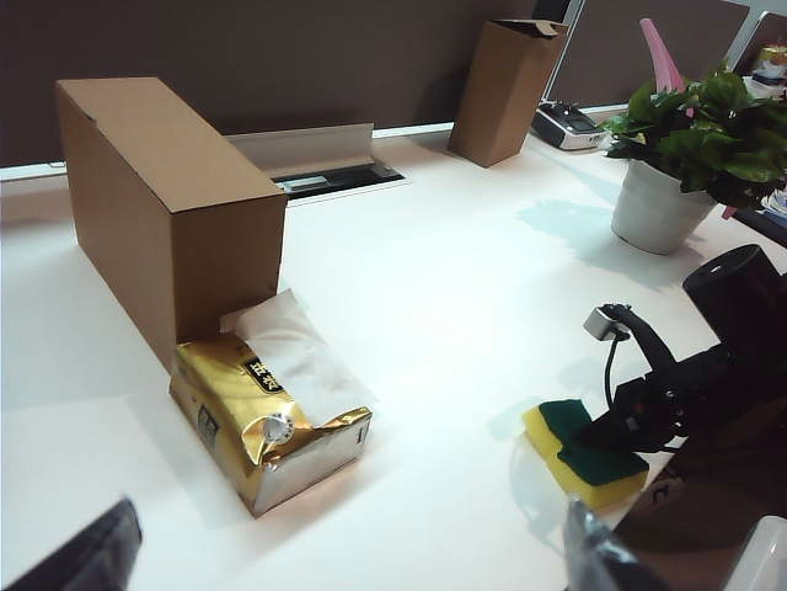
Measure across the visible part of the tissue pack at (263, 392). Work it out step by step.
Physical span: about 13.9 cm
Opposite edges: (224, 333), (321, 479)
Span in the image = sqrt((321 - 224)^2 + (479 - 333)^2) = 175 px
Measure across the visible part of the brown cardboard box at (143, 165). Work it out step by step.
Physical span: about 25.1 cm
Opposite edges: (85, 80), (242, 307)
Span in the image = sqrt((242 - 85)^2 + (307 - 80)^2) = 276 px
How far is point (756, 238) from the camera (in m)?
1.127
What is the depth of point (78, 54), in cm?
61.4
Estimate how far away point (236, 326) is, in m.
0.461
